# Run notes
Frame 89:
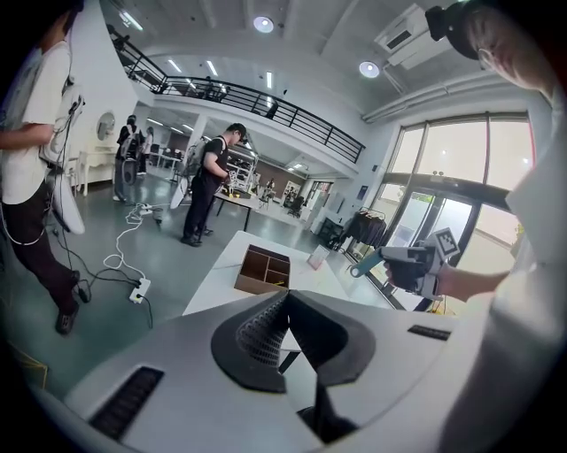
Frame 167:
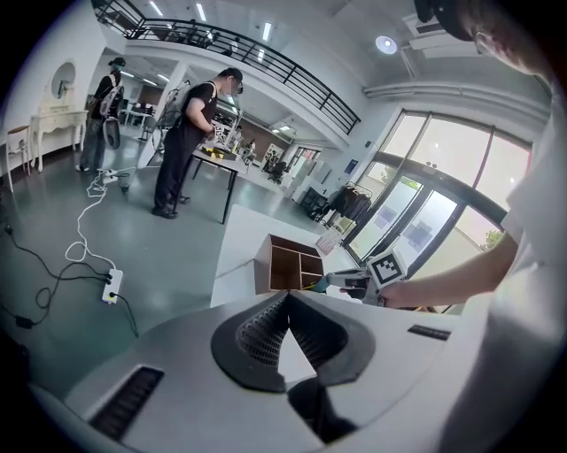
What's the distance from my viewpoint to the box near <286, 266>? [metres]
about 0.41 metres
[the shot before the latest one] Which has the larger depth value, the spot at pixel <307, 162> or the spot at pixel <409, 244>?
the spot at pixel <307, 162>
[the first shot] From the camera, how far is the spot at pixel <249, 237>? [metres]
about 0.89 metres
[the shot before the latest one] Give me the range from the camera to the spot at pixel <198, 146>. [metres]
about 1.18 metres
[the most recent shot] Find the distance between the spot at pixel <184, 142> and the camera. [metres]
about 0.84 metres
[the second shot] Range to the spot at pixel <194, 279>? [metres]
about 0.96 metres
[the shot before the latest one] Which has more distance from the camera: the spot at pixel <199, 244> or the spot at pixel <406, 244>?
the spot at pixel <406, 244>
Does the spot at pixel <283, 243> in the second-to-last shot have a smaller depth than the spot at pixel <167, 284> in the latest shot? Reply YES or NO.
NO
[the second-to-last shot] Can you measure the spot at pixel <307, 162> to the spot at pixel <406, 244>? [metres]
about 4.38 metres
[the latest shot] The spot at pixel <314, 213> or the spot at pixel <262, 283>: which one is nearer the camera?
the spot at pixel <262, 283>
